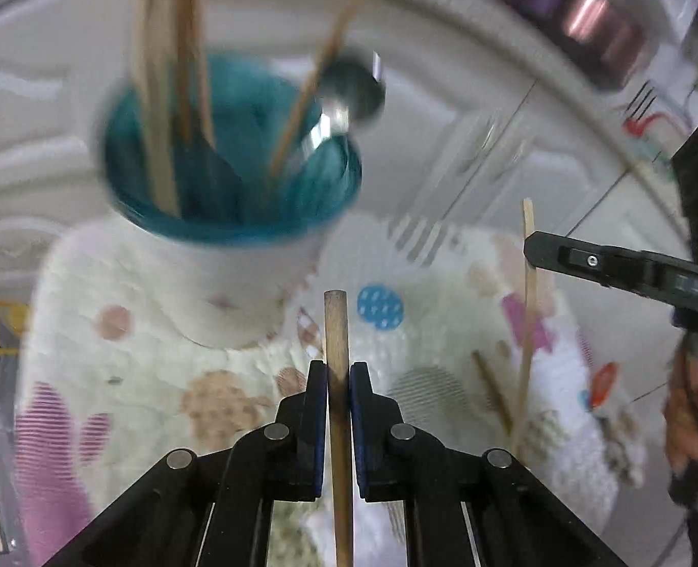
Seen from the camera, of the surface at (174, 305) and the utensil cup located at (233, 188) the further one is the utensil cup located at (233, 188).
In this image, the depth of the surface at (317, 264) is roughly 251 millimeters.
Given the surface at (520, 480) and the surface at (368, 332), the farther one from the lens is the surface at (368, 332).
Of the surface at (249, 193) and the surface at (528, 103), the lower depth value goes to the surface at (249, 193).
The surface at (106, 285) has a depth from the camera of 175 millimeters.
